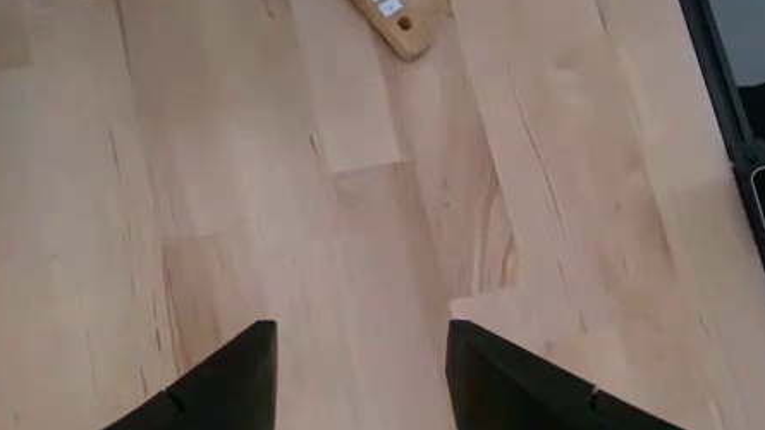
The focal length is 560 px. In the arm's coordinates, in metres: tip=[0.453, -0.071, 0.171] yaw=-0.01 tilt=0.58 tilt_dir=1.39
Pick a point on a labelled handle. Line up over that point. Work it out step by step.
Labelled handle: at (380, 2)
Where the gripper would land: (298, 367)
Offset right in the image ≈ 0.043 m
Offset up in the image ≈ 0.195 m
Image right, in the arm's axes = (cos(yaw), sin(yaw)) = (cos(-0.01), sin(-0.01)) = (1.000, -0.010)
Image up, in the arm's axes = (-sin(yaw), cos(yaw)) = (0.010, 1.000)
Move = offset right × image right + offset up × image up = 0.043 × (1.000, -0.010) + 0.195 × (0.010, 1.000) = (0.045, 0.195) m
Goal = tip + move = (0.453, -0.071) + (0.045, 0.195) = (0.498, 0.124) m
Distance to move = √(0.045² + 0.195²) = 0.200 m
Lined up before moving (within 0.02 m)? 0.200 ≥ 0.02, so no
